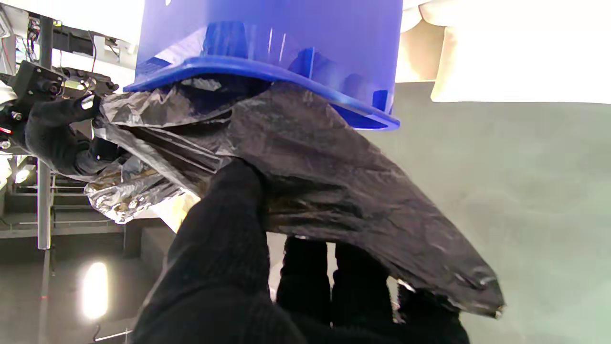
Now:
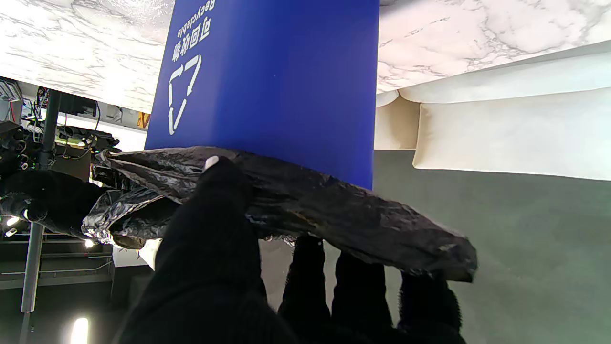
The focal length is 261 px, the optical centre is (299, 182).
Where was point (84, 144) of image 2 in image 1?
[83, 87]
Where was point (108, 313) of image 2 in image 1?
[123, 261]
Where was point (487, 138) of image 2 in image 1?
[517, 64]
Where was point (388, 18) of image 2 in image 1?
out of view
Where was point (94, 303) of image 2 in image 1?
[109, 251]
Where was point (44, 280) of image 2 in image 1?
[59, 229]
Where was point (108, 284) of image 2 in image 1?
[121, 234]
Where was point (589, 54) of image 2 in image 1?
out of view
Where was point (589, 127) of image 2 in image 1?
out of view
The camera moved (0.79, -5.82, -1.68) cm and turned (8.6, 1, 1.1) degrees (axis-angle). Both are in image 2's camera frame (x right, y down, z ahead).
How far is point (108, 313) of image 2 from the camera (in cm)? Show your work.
Match in image 1: (123, 261)
Lens distortion: small
Corrected for the turn = (123, 261) rotated by (-8.6, -1, -1.1) degrees = (107, 311)
Parallax in y = 311 - 313 = -2 px, too small to triangulate
Depth by eye ≈ 432.2 cm
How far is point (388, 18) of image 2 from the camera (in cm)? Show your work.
Match in image 1: out of view, so can't triangulate
Depth by eye ≈ 31.3 cm
